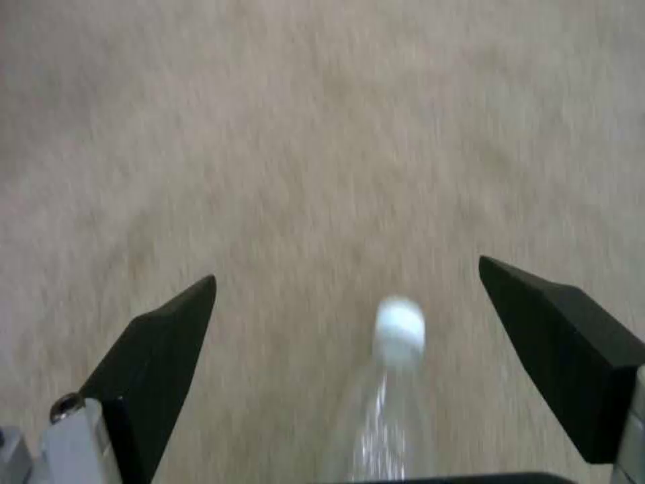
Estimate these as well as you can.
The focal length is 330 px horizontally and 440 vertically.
Estimate depth: point [200, 261].
a) 24.2 centimeters
b) 14.6 centimeters
a
From the camera's point of view, is point [379, 346] or point [556, 85] farther away?
a) point [379, 346]
b) point [556, 85]
b
What distance is point [471, 296] from the camera at?
a) 12.2 centimeters
b) 2.7 centimeters
c) 5.8 centimeters
d) 25.7 centimeters
d
quick q: point [178, 24] under 86 centimeters from the cam?
a) No
b) Yes
b
does the camera sit more than 83 centimeters from point [422, 105]
a) No
b) Yes
a
Need depth of point [334, 108] from the camera.
a) 32.2 centimeters
b) 65.8 centimeters
c) 15.8 centimeters
a
Any idea how far point [334, 108] is from point [471, 296]?
a) 17.8 centimeters
b) 8.6 centimeters
a
